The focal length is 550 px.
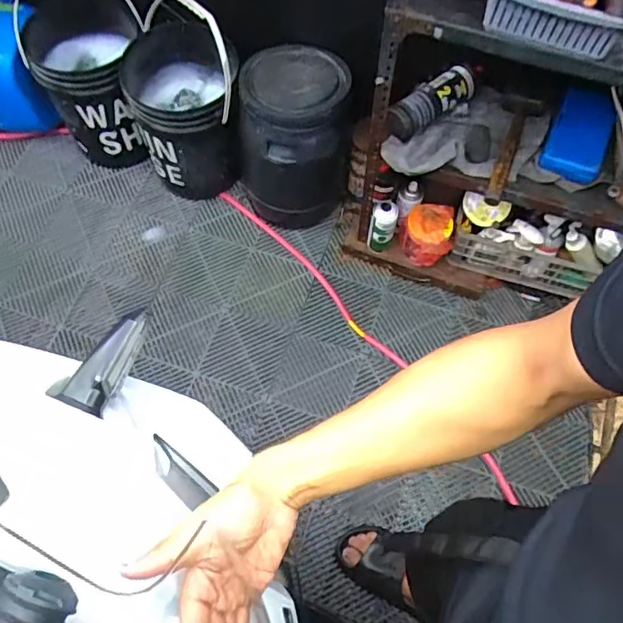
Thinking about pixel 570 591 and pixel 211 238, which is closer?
pixel 570 591

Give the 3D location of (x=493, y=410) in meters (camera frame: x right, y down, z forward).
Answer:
(0.135, 0.073, 0.408)

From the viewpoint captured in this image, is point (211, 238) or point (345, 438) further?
point (211, 238)

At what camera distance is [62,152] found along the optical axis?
1.673 m

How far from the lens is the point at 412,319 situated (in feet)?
4.823

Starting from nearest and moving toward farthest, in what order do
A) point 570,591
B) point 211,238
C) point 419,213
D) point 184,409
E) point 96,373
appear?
point 570,591
point 96,373
point 184,409
point 419,213
point 211,238

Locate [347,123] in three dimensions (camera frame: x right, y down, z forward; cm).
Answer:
(8.6, -45.3, 132.7)

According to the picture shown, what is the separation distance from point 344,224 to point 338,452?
1.289 meters

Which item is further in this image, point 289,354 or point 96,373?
point 289,354

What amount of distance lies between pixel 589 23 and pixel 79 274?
4.344ft

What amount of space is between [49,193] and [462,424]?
158.8 cm

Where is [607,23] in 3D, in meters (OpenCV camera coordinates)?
(0.423, -0.411, 0.786)

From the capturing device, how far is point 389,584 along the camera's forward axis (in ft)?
3.643

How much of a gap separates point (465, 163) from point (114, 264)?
0.966 metres

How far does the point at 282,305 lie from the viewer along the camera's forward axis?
149.6 cm

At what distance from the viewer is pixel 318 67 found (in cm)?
133.6

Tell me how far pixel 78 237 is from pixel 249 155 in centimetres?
57.1

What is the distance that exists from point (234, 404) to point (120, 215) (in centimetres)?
66.4

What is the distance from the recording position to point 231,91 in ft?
4.169

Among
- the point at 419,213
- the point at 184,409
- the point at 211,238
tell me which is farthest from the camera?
the point at 211,238

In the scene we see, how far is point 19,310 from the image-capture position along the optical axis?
1.485m

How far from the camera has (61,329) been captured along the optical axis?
1466mm

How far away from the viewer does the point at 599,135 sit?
1.167 metres
